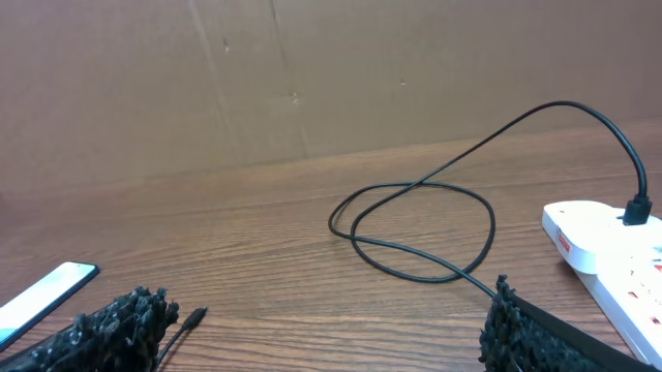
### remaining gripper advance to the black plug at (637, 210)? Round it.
Approx. 6 in.

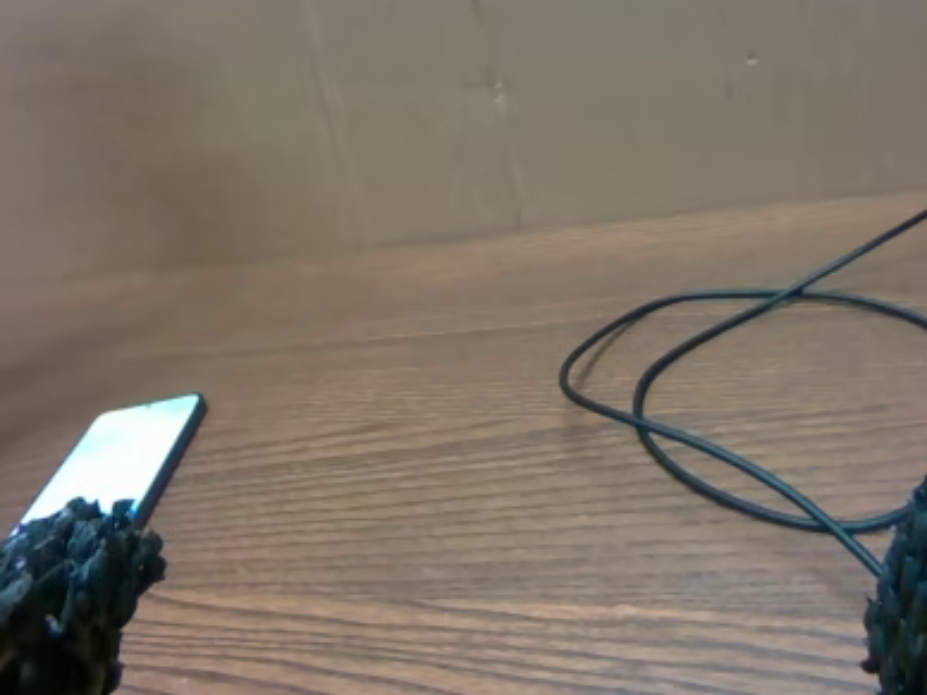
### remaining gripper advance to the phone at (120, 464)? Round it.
Approx. 11 in.

